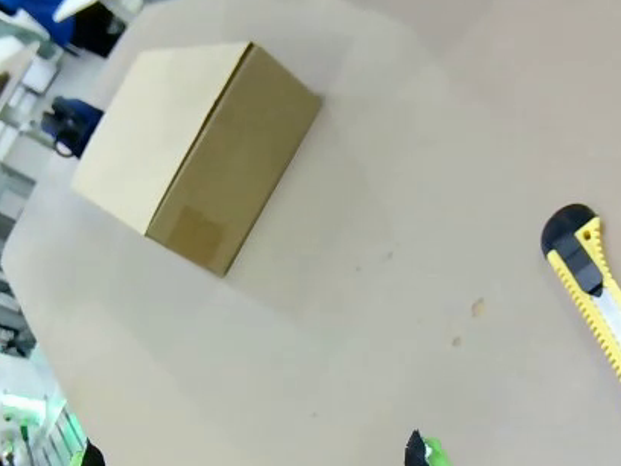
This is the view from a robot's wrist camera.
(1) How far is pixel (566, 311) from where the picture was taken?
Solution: 0.275 metres
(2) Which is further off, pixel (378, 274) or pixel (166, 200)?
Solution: Pixel (166, 200)
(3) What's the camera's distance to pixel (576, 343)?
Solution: 0.264 metres
